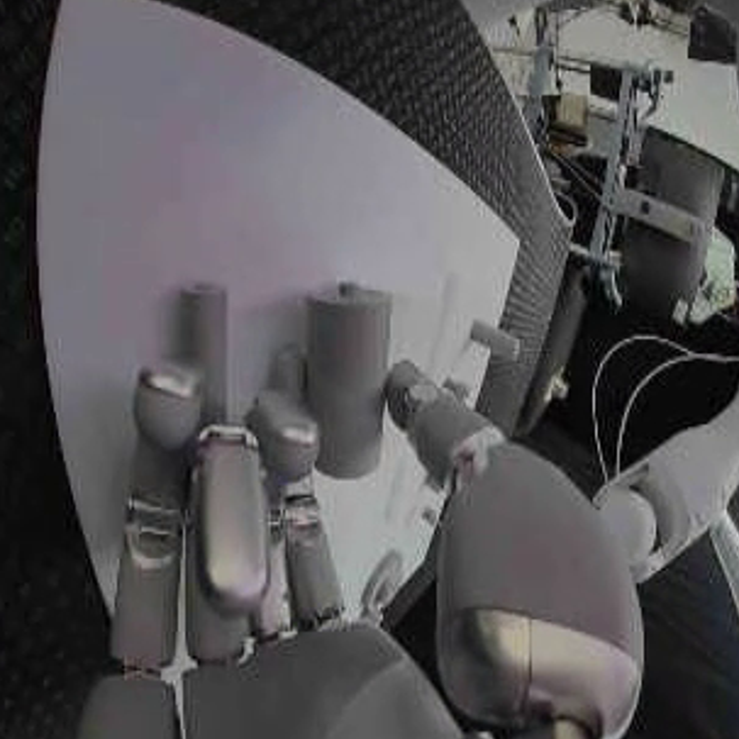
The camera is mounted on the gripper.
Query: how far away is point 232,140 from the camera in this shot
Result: 0.094 meters
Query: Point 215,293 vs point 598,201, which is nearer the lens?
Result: point 215,293
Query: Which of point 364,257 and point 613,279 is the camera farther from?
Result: point 613,279
